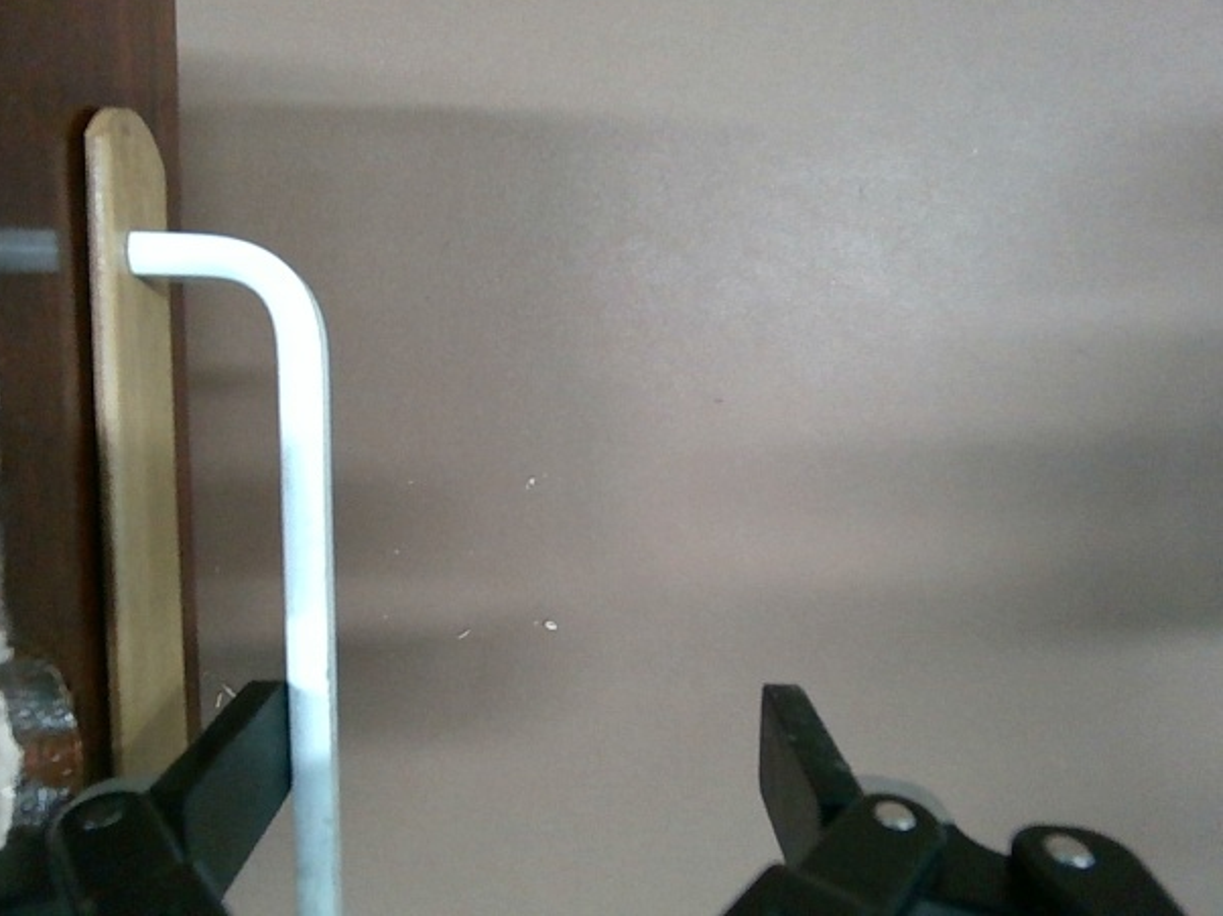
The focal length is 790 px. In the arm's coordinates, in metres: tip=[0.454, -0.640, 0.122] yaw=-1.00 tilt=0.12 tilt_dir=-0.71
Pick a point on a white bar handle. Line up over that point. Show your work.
White bar handle: at (159, 254)
Going straight down, the gripper lands at: (513, 584)
Offset right in the picture: about -0.062 m
Offset up in the picture: about 0.097 m
Picture right, in the arm's axes = (cos(yaw), sin(yaw)) = (cos(-1.00), sin(-1.00)) = (0.540, -0.841)
Picture up, in the arm's axes = (-sin(yaw), cos(yaw)) = (0.841, 0.540)
Move = offset right * picture right + offset up * picture up = -0.062 * (0.540, -0.841) + 0.097 * (0.841, 0.540) = (0.048, 0.105) m
Target = tip + move = (0.454, -0.640) + (0.048, 0.105) = (0.502, -0.535) m
Length of the move = sqrt(0.048^2 + 0.105^2) = 0.115 m
Lined up before the move (within 0.02 m)? 0.115 >= 0.02, so no
